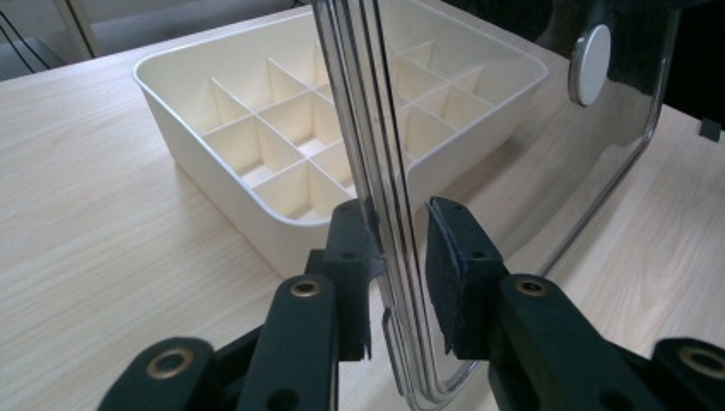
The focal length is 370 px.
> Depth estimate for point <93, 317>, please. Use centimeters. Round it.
Close to 22 centimeters.
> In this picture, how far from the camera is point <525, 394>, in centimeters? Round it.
About 7 centimeters.
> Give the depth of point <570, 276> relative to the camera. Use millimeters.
Maybe 279 millimeters.
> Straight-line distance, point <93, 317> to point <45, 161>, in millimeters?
Around 154 millimeters, point to point.
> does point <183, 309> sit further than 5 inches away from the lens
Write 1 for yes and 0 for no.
1
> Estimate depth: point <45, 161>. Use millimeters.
It's about 291 millimeters away.
